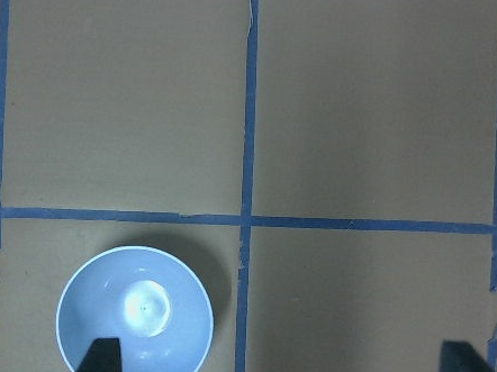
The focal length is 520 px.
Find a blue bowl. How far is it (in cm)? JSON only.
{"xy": [133, 293], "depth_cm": 49.8}
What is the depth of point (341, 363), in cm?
50.2
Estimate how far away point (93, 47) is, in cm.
50.8
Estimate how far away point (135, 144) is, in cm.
50.7
